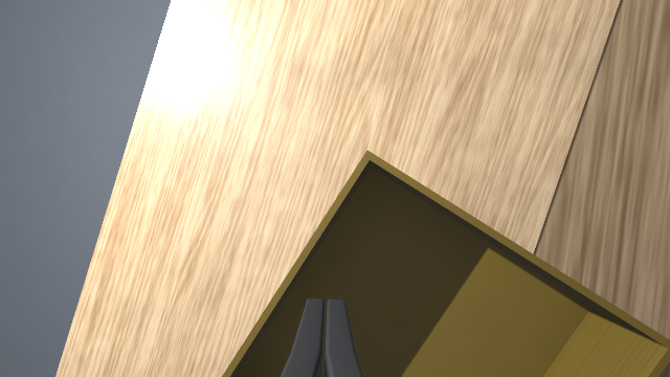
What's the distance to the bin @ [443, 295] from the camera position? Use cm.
26.1

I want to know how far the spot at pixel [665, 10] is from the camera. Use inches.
9.9

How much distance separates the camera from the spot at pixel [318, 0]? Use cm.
27.7

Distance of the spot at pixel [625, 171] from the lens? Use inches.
9.9

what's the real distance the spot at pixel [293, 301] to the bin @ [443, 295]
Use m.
0.114

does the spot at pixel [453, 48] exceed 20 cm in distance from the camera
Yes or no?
Yes.

